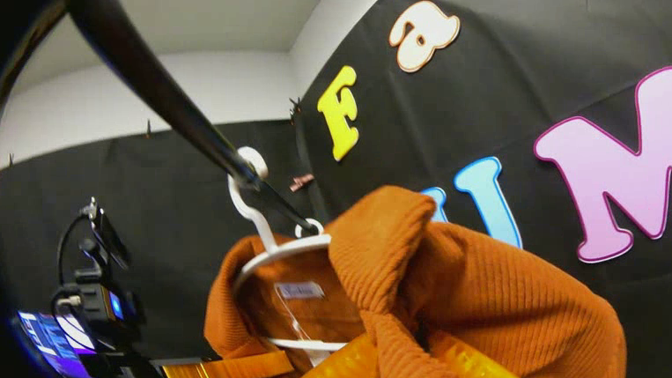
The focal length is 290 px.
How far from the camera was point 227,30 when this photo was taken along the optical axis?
192.1 centimetres

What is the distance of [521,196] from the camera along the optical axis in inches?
17.45

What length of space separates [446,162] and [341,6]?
1672mm

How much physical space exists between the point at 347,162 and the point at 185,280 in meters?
0.74

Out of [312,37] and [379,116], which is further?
[312,37]

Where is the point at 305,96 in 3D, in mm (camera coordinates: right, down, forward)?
(-153, -466, 1208)

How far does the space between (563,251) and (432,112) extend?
45.6 cm

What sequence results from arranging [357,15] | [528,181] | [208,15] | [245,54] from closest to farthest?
[528,181] < [357,15] < [208,15] < [245,54]

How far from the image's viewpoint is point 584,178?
13.21 inches

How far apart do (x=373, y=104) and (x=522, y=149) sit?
48.1cm

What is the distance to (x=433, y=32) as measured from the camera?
0.59 meters

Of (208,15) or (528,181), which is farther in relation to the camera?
(208,15)

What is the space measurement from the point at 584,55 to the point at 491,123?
25.6cm

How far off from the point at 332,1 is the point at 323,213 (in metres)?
1.78

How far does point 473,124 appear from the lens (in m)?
0.53

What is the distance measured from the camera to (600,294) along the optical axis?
300mm

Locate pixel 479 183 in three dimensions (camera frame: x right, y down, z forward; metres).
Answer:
(0.292, -0.014, 0.524)

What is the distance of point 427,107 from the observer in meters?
0.63

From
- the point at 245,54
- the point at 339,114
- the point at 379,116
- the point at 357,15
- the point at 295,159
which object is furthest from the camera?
the point at 245,54

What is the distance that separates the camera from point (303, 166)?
1201mm

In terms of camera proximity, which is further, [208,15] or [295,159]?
[208,15]

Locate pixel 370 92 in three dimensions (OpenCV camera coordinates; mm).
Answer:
(94, -334, 816)

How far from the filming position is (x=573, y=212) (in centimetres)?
35.4
